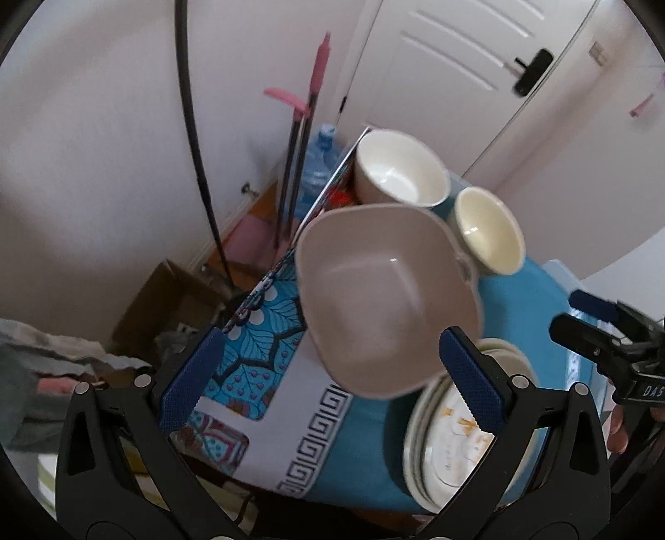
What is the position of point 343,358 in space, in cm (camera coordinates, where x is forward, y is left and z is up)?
(19.9, -1.2, -7.7)

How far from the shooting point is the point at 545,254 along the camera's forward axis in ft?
2.007

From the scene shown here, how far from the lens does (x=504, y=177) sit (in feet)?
3.359

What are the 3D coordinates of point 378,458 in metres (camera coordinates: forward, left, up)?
(0.178, -0.045, -0.177)

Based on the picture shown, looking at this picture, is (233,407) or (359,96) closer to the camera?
(233,407)

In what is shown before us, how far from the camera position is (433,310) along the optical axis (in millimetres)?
221

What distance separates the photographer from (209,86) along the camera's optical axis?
0.430 meters

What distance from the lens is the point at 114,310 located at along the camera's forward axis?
53.0cm

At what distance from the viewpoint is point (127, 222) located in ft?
1.487

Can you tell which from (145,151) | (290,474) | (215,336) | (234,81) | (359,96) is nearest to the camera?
(215,336)

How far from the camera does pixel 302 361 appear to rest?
0.204m

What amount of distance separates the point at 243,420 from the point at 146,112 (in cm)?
53.0

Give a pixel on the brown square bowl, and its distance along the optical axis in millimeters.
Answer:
[387, 295], 230 millimeters

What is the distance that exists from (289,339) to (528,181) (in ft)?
4.164

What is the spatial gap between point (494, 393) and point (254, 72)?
2.559 feet

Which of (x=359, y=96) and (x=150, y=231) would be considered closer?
(x=150, y=231)

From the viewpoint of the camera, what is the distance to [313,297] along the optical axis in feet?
0.689

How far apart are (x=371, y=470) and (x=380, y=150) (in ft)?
1.077
